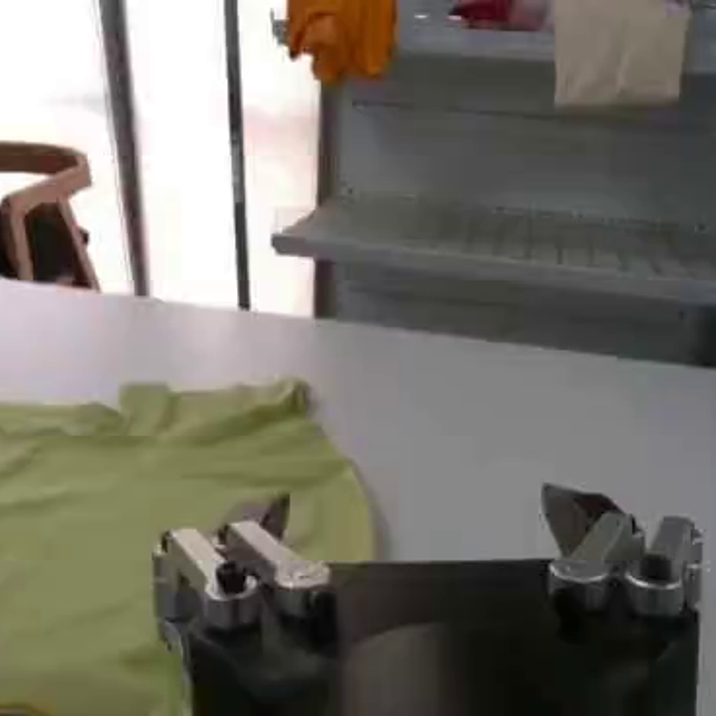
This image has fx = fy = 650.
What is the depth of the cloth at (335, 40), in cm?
109.2
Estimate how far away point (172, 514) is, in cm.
38.4
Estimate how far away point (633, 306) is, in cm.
146.7
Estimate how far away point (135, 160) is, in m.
1.865
